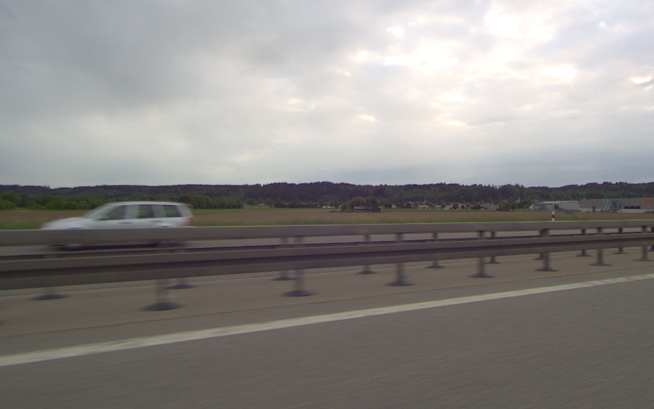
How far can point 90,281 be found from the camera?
5673 millimetres

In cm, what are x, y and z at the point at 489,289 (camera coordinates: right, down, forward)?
(260, 130, 721)

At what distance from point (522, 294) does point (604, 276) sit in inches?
111

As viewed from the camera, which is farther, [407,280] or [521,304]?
[407,280]

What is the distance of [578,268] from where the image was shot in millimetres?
9640

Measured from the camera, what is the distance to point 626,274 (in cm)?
859

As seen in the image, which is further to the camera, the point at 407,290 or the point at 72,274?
the point at 407,290

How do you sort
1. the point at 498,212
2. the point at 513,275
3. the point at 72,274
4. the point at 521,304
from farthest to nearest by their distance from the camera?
1. the point at 498,212
2. the point at 513,275
3. the point at 521,304
4. the point at 72,274

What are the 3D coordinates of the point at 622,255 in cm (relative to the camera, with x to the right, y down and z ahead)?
(866, 144, 1296)

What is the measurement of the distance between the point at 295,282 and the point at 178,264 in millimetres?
2825

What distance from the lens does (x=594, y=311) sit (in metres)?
5.86

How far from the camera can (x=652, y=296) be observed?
22.5 ft

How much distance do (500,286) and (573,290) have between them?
113cm

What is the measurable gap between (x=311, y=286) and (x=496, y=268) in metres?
4.67

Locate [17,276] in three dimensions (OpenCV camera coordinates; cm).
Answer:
(-342, 76, 537)

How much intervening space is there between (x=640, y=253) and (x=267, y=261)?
499 inches

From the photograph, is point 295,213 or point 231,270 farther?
point 295,213

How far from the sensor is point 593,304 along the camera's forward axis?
20.2 feet

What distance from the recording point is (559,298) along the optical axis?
6.56m

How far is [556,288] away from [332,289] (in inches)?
144

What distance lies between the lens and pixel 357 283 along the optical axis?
8.15 meters

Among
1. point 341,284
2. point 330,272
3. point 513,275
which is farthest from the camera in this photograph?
point 330,272

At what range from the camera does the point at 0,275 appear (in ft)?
17.6
